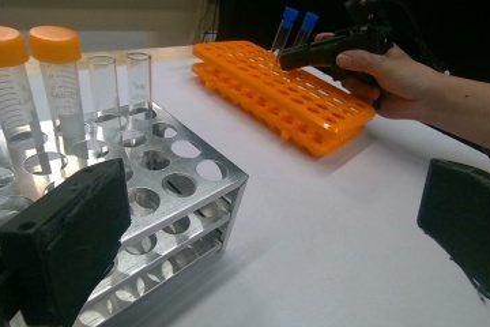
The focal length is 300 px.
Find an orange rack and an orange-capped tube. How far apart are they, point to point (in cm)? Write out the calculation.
Orange rack: pixel (317, 117), depth ≈ 32.6 cm
Orange-capped tube: pixel (55, 41), depth ≈ 13.3 cm
Offset across the image ≈ 16.8 cm
Depth offset = 32.6 - 13.3 = 19.3 cm
Total distance = √(offset across the image² + depth offset²) = √(16.8² + 19.3²) = 25.6 cm
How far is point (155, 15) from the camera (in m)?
1.63
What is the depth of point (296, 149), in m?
0.36
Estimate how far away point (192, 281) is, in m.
0.20
